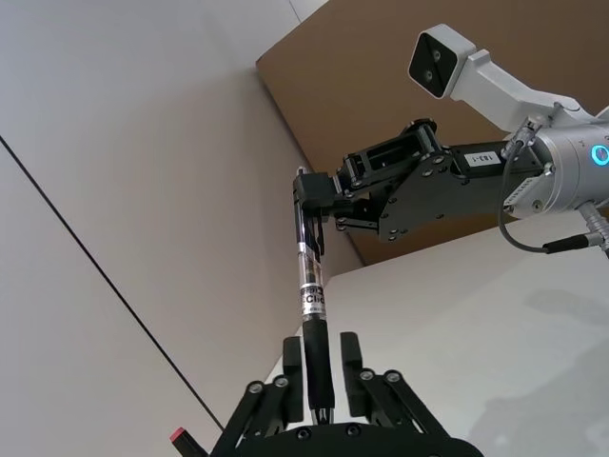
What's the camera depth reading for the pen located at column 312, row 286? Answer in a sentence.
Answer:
Its depth is about 18.3 centimeters.
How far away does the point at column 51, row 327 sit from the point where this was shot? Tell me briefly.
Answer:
Roughly 41.4 centimeters.
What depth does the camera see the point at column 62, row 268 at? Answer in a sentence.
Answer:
The depth is 44.2 centimeters.
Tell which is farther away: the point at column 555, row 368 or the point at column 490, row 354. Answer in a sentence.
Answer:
The point at column 490, row 354 is the farther one.
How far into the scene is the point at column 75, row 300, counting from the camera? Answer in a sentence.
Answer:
It's roughly 44.2 centimeters from the lens.
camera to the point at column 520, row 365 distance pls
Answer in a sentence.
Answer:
Its depth is about 39.8 centimeters.
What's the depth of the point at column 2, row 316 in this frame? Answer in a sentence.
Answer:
The camera is 38.4 centimeters from the point at column 2, row 316.
